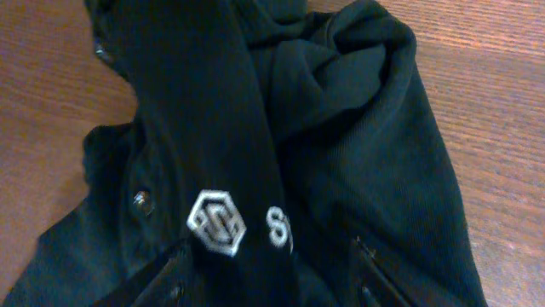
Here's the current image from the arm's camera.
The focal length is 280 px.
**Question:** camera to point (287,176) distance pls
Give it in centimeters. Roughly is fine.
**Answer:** About 13 centimeters from the camera.

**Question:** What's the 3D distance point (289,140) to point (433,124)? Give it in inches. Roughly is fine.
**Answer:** They're about 3 inches apart.

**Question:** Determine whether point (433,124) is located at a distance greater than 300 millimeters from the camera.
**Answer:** No

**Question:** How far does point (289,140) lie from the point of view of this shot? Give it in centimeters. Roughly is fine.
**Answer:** It's about 13 centimeters away.

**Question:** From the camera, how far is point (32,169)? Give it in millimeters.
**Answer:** 197 millimeters.

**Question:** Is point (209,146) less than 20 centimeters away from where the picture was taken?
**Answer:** Yes

